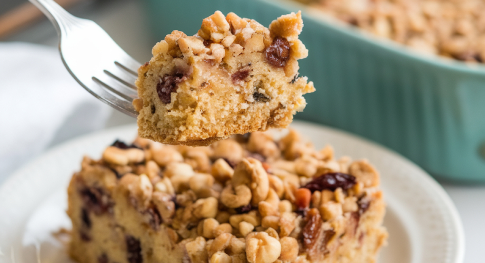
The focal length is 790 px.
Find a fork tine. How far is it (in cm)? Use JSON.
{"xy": [111, 98], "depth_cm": 24.4}
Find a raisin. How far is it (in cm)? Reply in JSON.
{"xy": [331, 182], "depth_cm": 26.2}
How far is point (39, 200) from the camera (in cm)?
30.2
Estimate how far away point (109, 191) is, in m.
0.271
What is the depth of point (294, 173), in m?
0.275
